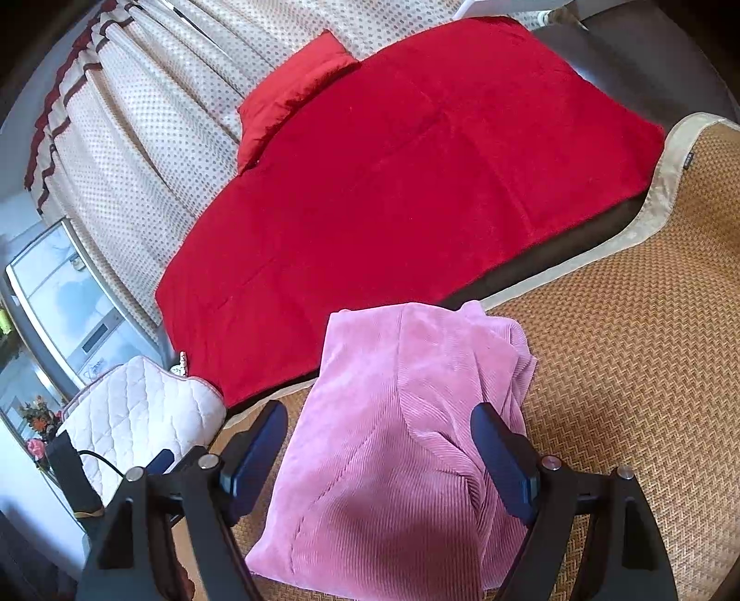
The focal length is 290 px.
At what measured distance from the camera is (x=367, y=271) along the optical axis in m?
0.47

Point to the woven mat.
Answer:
[648, 370]

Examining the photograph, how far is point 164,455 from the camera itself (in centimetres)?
22.4

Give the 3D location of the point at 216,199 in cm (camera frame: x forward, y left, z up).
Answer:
(64.7, 44.3, 34.8)

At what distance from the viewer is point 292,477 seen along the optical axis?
0.598 feet

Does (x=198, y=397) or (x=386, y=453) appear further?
(x=198, y=397)

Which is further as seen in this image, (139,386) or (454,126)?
(139,386)

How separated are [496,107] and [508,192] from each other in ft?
0.56

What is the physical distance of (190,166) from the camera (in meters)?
0.74

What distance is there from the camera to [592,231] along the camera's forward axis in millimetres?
303

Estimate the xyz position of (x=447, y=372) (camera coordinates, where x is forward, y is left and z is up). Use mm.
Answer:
(189, -50, -34)

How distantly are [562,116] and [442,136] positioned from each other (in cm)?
21.9

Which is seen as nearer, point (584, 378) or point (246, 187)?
point (584, 378)

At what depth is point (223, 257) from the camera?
638mm

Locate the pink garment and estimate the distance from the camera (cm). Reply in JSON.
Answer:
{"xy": [398, 444], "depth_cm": 17.0}

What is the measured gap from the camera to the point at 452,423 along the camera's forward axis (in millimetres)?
166

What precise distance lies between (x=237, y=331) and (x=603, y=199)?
30.60 inches

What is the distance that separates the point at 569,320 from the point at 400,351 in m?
0.18

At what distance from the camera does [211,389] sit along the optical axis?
63.4 centimetres

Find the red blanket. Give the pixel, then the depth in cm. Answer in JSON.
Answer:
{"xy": [393, 185], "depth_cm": 43.2}
